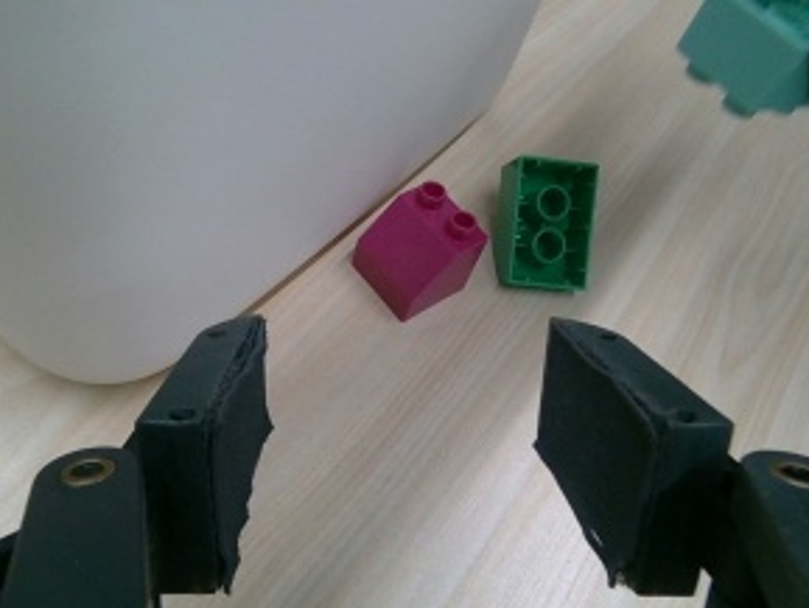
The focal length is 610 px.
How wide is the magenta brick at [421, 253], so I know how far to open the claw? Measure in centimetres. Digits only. 4.0
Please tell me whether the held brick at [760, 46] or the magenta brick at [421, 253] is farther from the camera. magenta brick
